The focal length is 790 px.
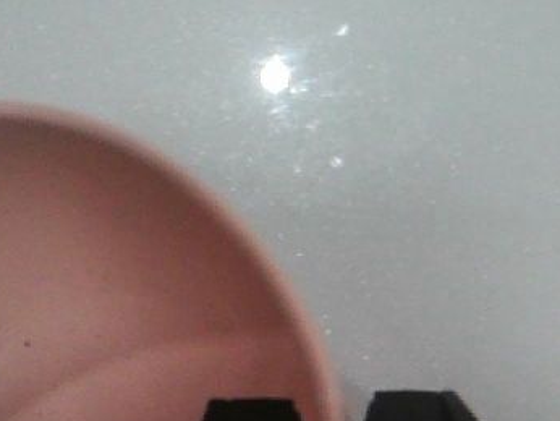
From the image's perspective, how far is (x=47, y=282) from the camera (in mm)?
157

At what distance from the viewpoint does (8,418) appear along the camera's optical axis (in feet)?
0.519

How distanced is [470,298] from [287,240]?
0.046m

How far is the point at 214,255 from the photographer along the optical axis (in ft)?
0.517

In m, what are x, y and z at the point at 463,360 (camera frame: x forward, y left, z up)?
(0.174, -0.041, -0.033)

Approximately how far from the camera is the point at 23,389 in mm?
159

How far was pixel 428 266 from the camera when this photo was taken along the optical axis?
183mm

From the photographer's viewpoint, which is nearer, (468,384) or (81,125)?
(81,125)

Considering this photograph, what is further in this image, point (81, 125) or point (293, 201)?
point (293, 201)

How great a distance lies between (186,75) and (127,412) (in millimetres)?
99

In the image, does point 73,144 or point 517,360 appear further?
point 517,360

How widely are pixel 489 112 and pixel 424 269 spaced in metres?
0.042

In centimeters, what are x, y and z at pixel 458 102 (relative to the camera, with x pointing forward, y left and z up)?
(19.5, -4.4, 2.6)

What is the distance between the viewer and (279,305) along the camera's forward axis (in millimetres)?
161

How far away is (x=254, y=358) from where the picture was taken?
6.04 inches

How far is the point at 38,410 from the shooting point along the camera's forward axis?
158 mm

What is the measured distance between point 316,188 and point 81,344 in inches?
2.69

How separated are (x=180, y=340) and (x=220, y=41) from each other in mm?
96

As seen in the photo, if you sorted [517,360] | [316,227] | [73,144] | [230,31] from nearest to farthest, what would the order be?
[73,144], [517,360], [316,227], [230,31]

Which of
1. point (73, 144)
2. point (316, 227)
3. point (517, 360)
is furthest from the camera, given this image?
point (316, 227)

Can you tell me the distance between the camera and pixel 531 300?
0.572 ft

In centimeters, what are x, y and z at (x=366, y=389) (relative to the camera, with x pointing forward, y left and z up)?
(17.7, -1.9, -4.0)

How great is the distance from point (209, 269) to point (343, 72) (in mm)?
75
